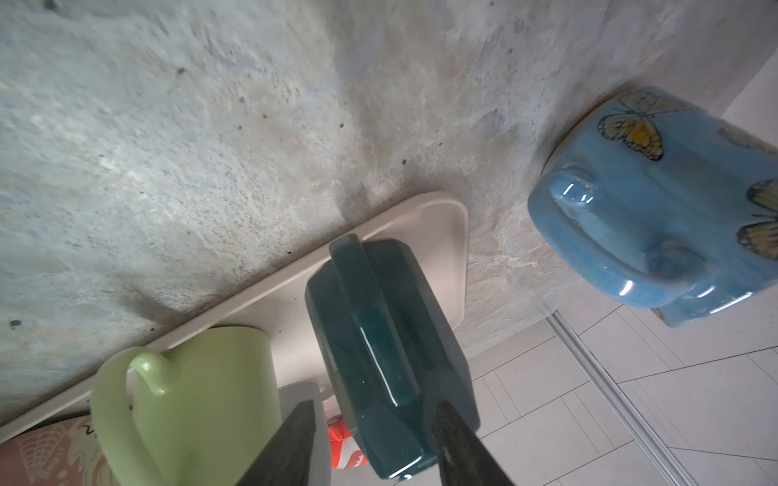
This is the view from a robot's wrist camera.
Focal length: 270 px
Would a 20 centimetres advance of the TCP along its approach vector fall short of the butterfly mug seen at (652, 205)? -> Nope.
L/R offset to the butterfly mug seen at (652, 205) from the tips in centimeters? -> 14.3 centimetres right.
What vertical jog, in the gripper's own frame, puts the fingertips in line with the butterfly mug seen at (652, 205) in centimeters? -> 4.8 centimetres up.
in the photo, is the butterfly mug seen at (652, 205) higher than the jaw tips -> Yep.
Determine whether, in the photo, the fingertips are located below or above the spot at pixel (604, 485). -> Above.
